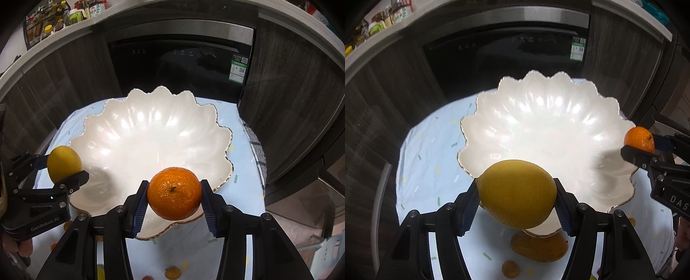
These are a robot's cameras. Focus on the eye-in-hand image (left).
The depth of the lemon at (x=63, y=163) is 11.7 centimeters.
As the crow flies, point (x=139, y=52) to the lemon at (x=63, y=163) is 47.8 centimeters.
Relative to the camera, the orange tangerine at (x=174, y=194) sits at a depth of 9.1 centimeters.
